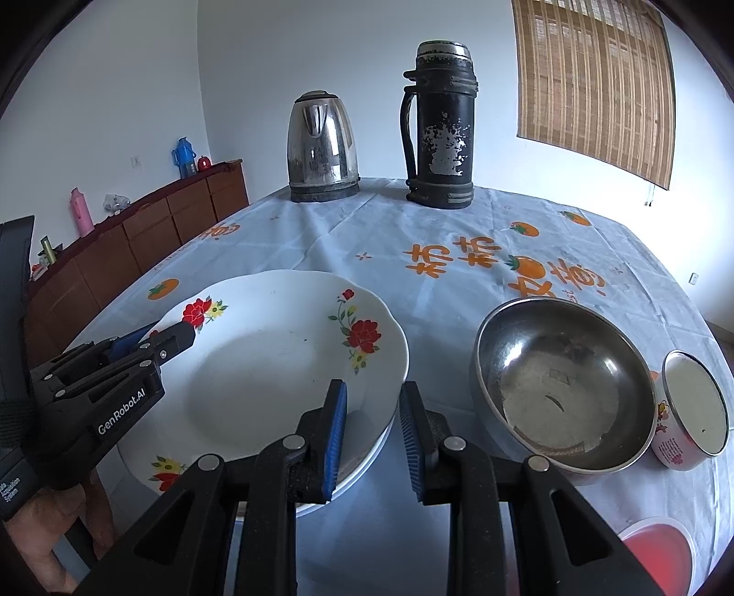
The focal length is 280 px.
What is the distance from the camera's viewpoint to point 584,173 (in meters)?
1.189

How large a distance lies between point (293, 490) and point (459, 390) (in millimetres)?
153

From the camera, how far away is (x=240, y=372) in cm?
17.3

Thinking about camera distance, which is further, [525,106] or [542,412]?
[525,106]

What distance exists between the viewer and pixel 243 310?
197 millimetres

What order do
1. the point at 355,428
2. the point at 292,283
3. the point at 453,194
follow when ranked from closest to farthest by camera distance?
the point at 355,428 → the point at 292,283 → the point at 453,194

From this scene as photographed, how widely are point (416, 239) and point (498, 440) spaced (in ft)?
1.024

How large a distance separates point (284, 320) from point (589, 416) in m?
0.221

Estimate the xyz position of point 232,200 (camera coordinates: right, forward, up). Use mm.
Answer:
(-1196, 2088, 1002)

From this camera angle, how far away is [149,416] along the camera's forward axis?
0.408 ft

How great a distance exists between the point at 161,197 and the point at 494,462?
2221mm

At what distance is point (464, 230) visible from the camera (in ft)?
1.322

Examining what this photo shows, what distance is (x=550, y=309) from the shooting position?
0.165 meters

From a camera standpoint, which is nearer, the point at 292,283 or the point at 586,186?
the point at 292,283

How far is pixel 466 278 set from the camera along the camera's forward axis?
30.0 cm

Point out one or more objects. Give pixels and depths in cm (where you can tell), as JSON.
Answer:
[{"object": "small enamel cup", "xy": [692, 413]}, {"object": "red lid", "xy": [660, 559]}, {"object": "steel bowl", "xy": [564, 390], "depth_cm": 15.0}]

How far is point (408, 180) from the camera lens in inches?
19.99

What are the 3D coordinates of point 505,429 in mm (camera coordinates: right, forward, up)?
(58, 104, -49)
